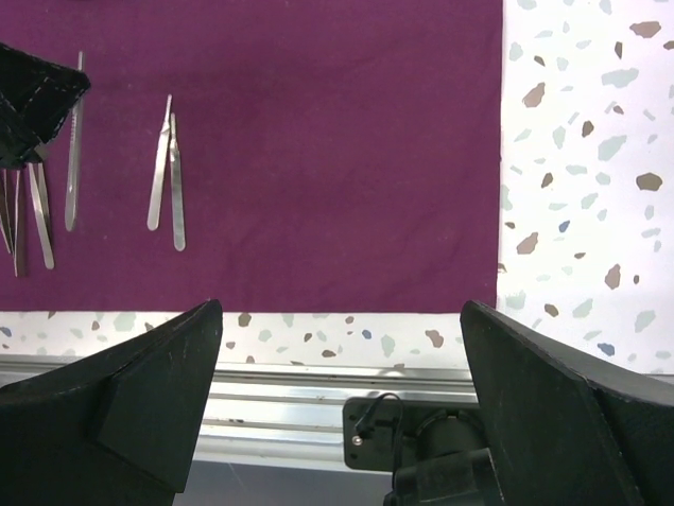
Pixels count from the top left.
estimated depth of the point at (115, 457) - 0.08 metres
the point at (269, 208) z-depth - 0.38 metres
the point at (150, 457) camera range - 0.09 metres
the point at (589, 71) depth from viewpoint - 0.32 metres
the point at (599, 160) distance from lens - 0.33 metres
